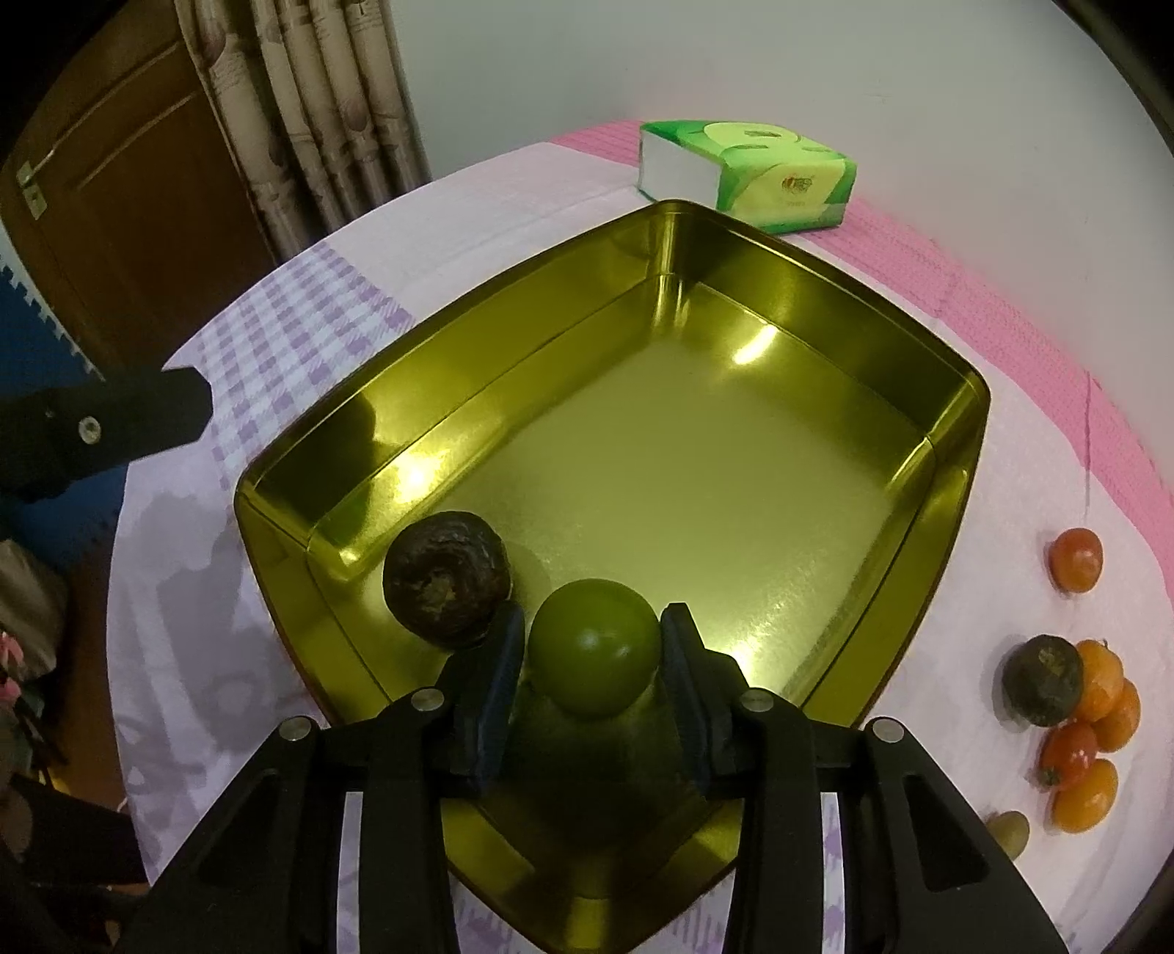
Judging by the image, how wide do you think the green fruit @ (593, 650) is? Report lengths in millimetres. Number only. 35
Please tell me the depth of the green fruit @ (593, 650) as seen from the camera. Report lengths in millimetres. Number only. 107
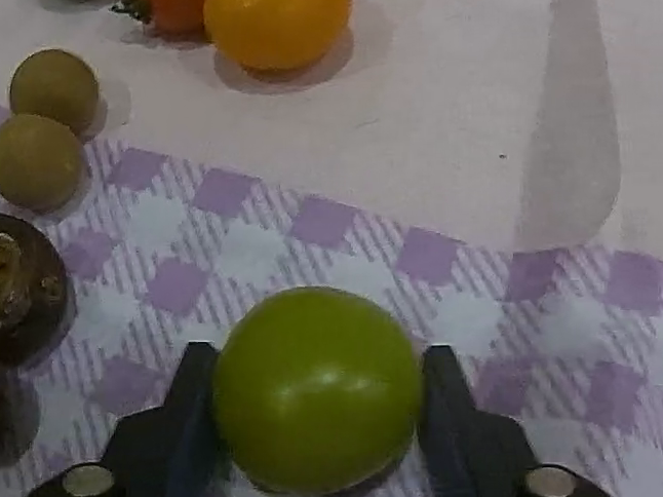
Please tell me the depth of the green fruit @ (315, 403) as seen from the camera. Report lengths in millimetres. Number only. 96
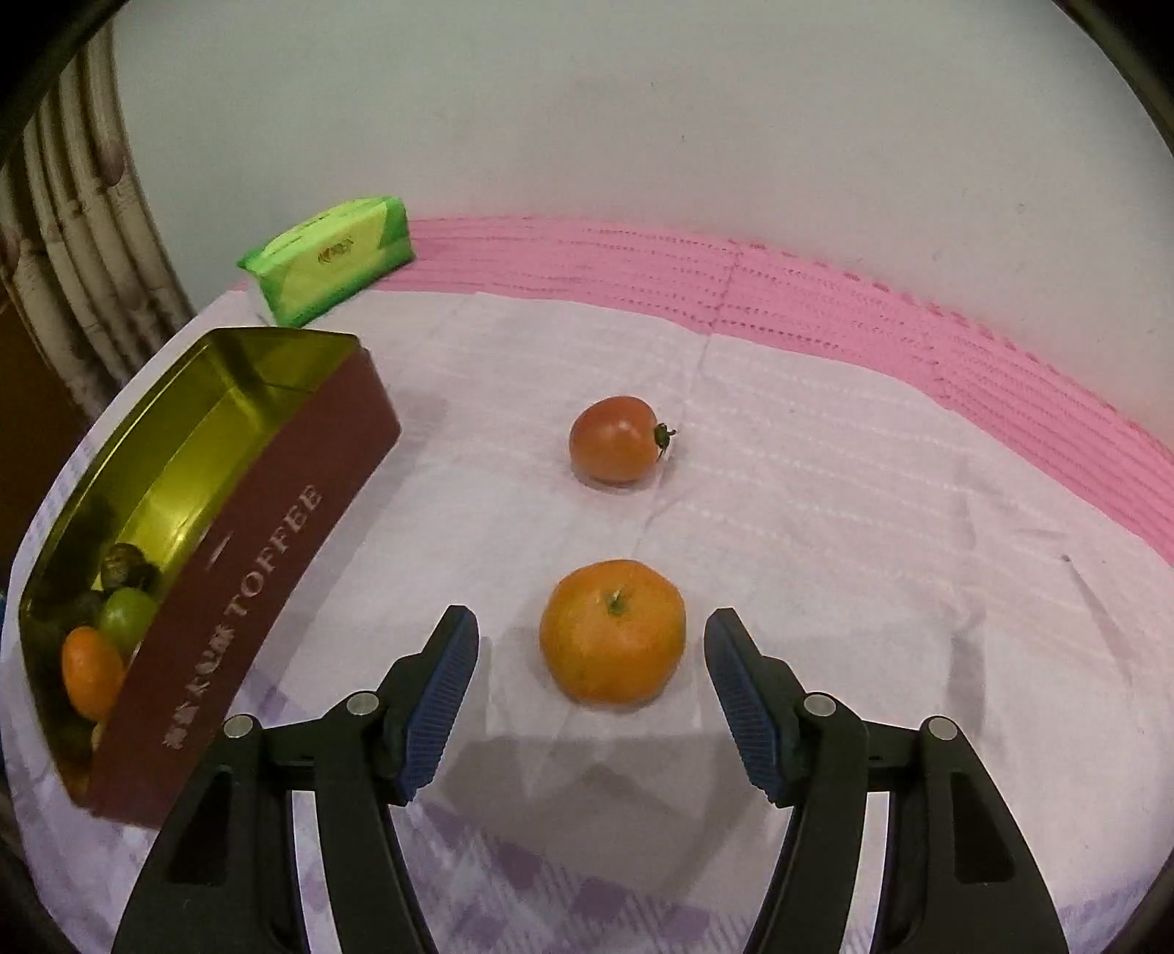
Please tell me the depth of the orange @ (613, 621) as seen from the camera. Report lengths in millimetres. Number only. 111
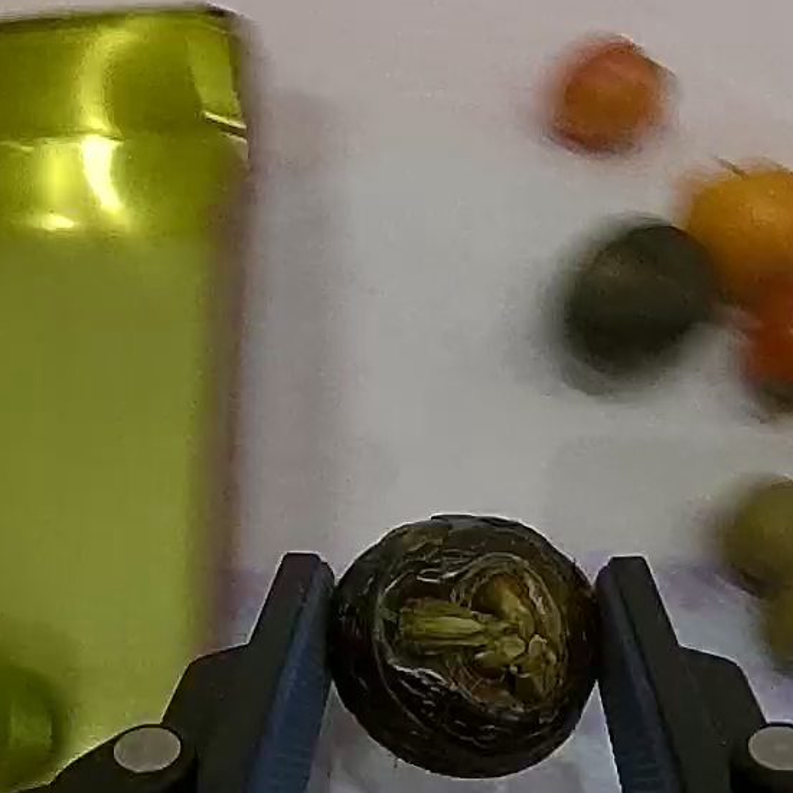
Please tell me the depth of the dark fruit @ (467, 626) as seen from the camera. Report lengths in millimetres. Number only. 108
